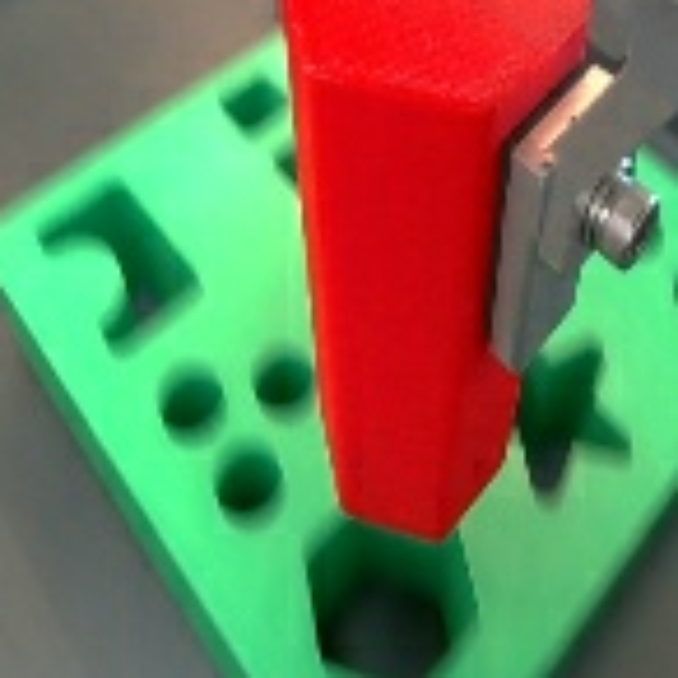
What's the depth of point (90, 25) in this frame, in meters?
About 0.435 m from the camera.
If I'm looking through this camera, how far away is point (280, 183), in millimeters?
Roughly 296 mm.
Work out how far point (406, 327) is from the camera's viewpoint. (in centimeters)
Around 13.0 cm.
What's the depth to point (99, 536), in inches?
Point (99, 536) sits about 10.9 in away.
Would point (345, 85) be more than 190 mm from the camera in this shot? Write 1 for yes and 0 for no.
0
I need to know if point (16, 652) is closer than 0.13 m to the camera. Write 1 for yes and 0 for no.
0
